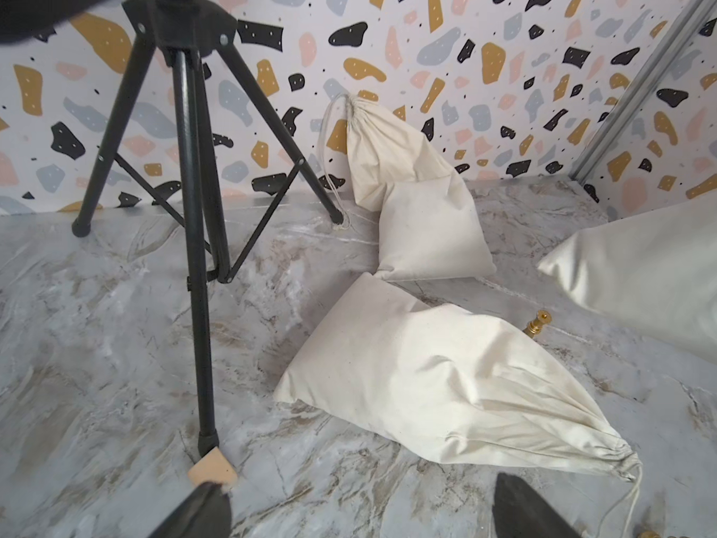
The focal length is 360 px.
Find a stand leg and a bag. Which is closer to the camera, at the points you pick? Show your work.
Stand leg: pixel (185, 73), depth: about 22.1 cm
Bag: pixel (430, 228), depth: about 44.7 cm
Depths: 22.1 < 44.7
Answer: stand leg
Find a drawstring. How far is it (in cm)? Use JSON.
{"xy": [632, 494], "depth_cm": 39.2}
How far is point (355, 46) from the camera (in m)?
0.452
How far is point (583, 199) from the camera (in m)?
0.709
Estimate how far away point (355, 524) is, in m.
0.330
